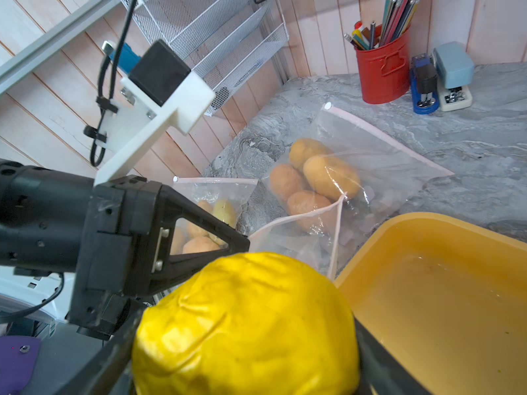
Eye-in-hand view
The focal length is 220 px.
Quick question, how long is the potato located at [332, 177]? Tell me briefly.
around 94 mm
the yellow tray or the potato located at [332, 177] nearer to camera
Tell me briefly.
The yellow tray, it seems.
